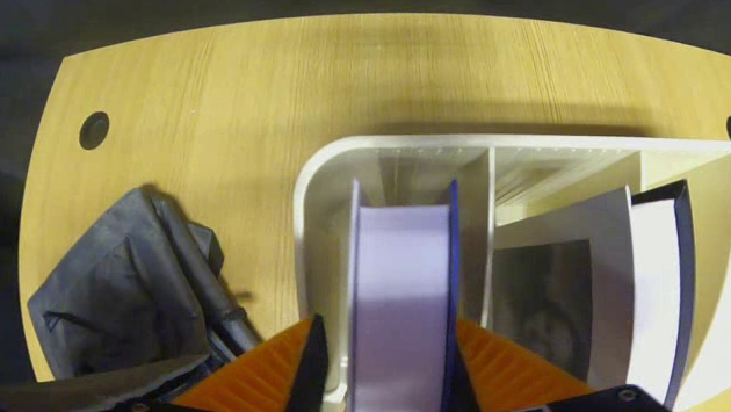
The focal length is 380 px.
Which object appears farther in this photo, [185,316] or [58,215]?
[58,215]

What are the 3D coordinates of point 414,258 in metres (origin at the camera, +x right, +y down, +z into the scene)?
(0.018, 0.022, 0.133)

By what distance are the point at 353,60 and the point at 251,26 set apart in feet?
0.45

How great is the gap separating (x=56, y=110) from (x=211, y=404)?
558mm

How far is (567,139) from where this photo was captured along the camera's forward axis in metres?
0.14

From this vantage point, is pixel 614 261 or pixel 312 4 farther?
pixel 312 4

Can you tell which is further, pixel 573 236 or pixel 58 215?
pixel 58 215

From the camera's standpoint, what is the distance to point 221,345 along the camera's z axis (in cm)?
31.0

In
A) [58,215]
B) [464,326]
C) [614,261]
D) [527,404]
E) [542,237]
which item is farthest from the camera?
[58,215]

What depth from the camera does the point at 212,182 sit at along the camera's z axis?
1.156ft

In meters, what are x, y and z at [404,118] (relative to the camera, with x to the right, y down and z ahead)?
(0.038, -0.095, 0.350)

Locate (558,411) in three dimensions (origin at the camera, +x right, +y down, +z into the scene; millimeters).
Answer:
(46, 59, 68)

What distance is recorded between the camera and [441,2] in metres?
0.33

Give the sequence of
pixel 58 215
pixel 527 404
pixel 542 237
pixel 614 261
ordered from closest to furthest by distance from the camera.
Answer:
pixel 527 404, pixel 614 261, pixel 542 237, pixel 58 215

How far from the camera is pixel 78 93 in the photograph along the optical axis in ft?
1.27

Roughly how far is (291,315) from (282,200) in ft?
0.40

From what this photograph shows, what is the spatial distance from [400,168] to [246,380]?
0.421 ft

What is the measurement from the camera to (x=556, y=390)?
0.08 meters

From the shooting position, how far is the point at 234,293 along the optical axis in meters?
0.34

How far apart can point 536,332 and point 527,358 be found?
0.07 m

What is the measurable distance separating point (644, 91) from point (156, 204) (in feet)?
1.88

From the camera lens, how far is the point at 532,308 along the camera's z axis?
180 millimetres

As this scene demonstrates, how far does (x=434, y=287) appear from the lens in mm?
130
